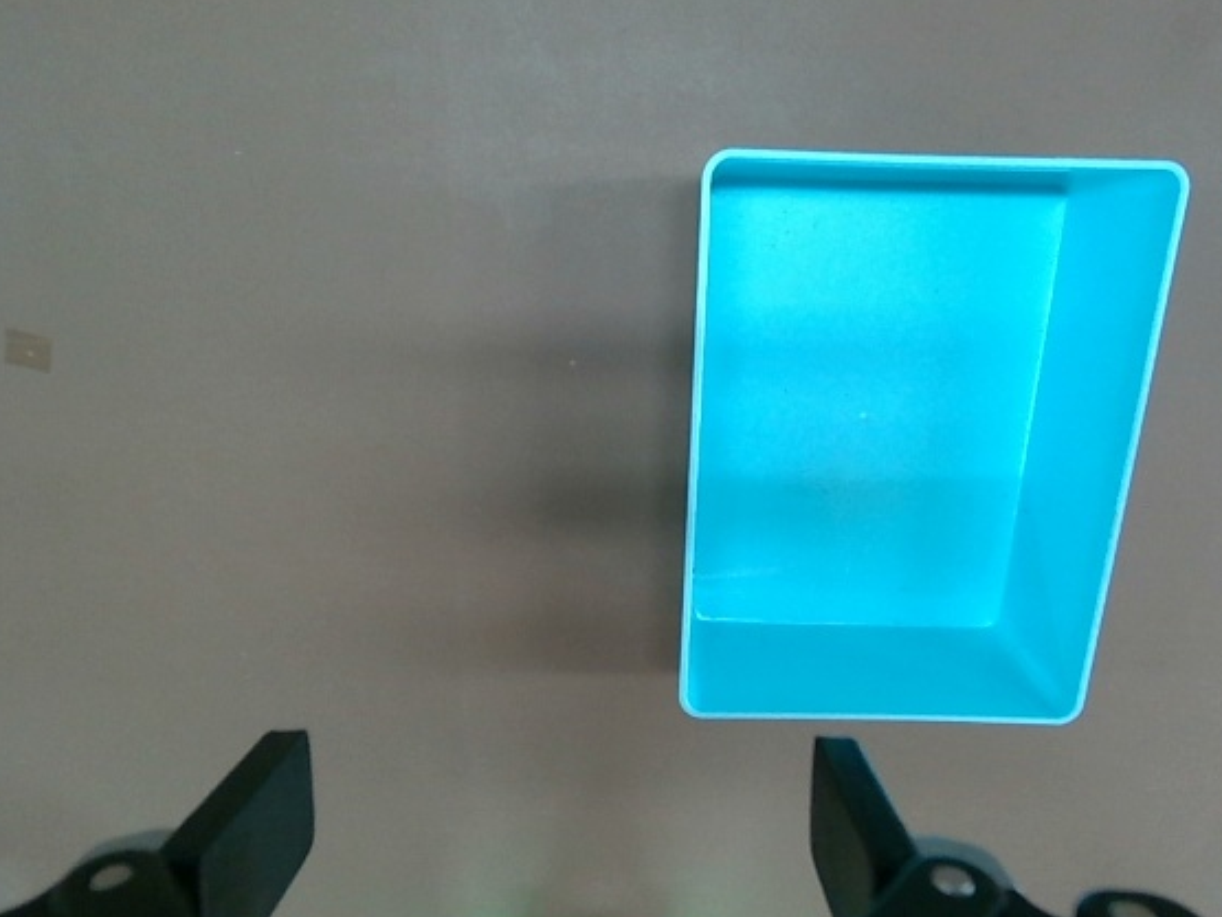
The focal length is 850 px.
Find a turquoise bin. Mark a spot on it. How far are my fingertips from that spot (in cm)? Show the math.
Where the fingertips would meet: at (571, 757), depth: about 16.4 cm
Turquoise bin: at (926, 333), depth: about 53.9 cm
Forward = object depth - fingertip depth = 53.9 - 16.4 = 37.5 cm
Right of the fingertips: about 20.1 cm
Down from the fingertips: about -13.2 cm
Straight-line distance = sqrt(forward^2 + right^2 + down^2) = sqrt(37.5^2 + 20.1^2 + (-13.2)^2) = 44.5 cm
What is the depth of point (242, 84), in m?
0.499
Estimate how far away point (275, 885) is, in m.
0.136
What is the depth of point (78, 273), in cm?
53.2
